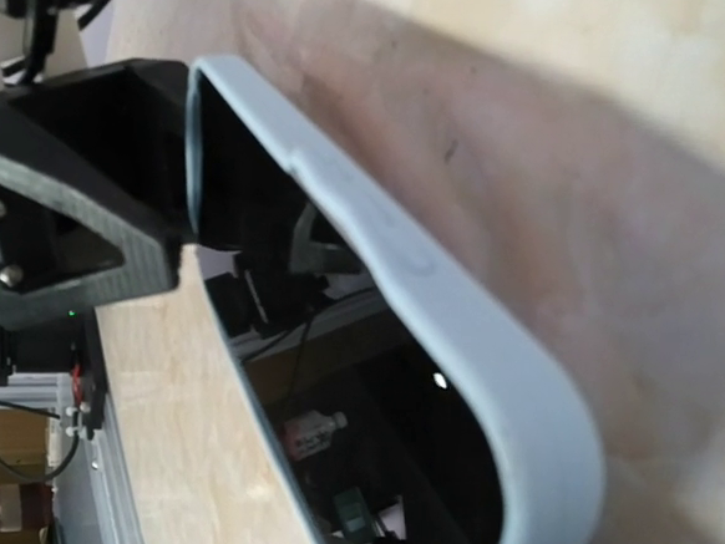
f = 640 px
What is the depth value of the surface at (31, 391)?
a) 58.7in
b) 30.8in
b)
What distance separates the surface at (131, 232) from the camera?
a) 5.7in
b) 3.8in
a)
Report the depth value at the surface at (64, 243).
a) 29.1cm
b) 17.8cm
b)
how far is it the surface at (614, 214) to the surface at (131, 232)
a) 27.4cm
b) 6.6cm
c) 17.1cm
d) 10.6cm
d)
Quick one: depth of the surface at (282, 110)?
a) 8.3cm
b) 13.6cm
b)
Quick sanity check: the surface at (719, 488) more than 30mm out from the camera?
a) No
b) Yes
b)
